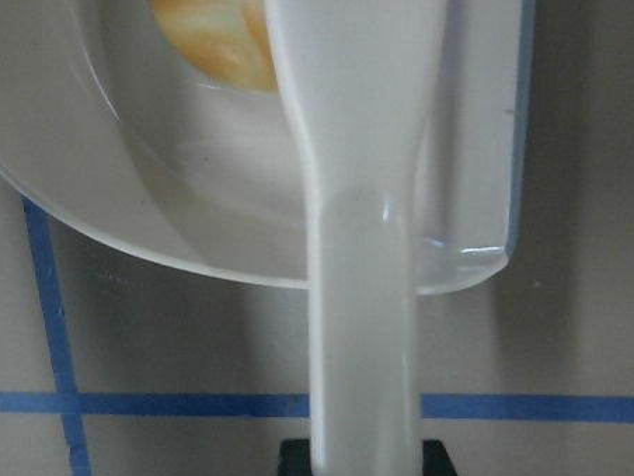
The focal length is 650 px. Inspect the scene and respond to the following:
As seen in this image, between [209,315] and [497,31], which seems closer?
[497,31]

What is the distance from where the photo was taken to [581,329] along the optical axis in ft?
0.732

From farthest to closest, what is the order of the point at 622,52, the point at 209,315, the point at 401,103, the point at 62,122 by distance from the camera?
the point at 209,315 → the point at 62,122 → the point at 622,52 → the point at 401,103

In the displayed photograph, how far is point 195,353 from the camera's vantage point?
0.261 metres

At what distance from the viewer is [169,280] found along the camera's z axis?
10.06 inches

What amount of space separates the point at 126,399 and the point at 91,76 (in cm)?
13.3

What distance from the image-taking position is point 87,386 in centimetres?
27.6

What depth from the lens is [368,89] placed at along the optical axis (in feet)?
0.413

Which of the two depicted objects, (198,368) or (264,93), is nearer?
(264,93)

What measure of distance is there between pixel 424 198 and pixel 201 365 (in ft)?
0.369

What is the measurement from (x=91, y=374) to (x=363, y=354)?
18.2cm

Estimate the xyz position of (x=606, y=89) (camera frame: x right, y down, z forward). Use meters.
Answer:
(0.092, -0.047, 0.205)

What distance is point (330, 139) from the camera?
0.128m

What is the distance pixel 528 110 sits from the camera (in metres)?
0.211

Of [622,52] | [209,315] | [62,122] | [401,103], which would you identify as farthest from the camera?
[209,315]

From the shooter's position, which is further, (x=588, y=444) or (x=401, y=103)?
(x=588, y=444)

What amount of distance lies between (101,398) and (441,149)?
17.5cm

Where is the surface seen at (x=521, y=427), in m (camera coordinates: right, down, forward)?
(0.074, 0.069, 0.236)

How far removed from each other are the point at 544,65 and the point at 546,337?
0.092 meters

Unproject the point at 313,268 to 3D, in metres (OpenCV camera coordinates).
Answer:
(-0.001, 0.006, 0.133)

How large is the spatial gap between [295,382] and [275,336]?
0.066 ft

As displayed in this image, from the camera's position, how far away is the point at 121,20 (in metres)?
0.218

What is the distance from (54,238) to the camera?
0.865 ft
